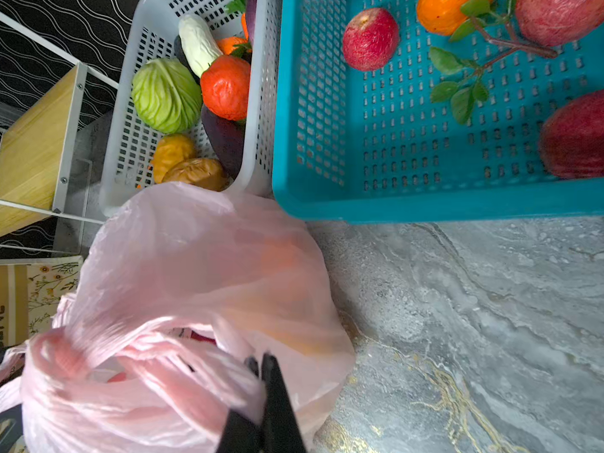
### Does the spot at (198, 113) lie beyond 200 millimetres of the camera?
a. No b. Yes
b

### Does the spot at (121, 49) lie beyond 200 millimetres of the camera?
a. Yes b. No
a

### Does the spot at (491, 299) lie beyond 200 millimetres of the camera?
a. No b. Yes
b

